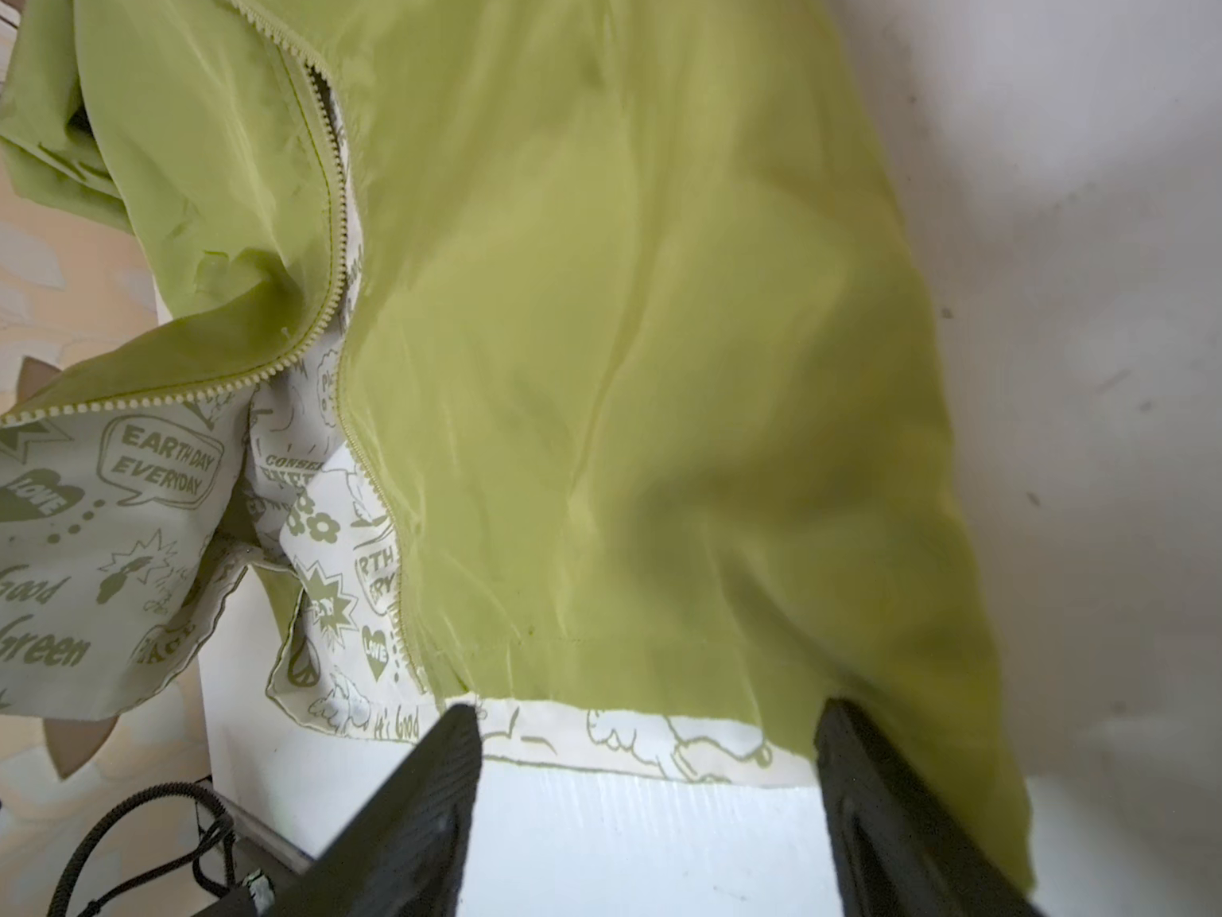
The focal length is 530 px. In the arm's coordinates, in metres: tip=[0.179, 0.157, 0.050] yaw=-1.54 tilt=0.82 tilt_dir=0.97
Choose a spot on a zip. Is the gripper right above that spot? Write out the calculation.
Zip: pixel (268, 27)
Going straight down, the gripper lands at: (743, 664)
Offset right in the picture: about -0.223 m
Offset up in the picture: about 0.214 m
Picture right, in the arm's axes = (cos(yaw), sin(yaw)) = (cos(-1.54), sin(-1.54)) = (0.031, -1.000)
Picture up, in the arm's axes = (-sin(yaw), cos(yaw)) = (1.000, 0.031)
Move = offset right * picture right + offset up * picture up = -0.223 * (0.031, -1.000) + 0.214 * (1.000, 0.031) = (0.207, 0.230) m
New position = tip + move = (0.179, 0.157) + (0.207, 0.230) = (0.386, 0.387) m
Length of the move = sqrt(0.207^2 + 0.230^2) = 0.309 m
Lined up (within 0.02 m)? 0.309 >= 0.02, so no
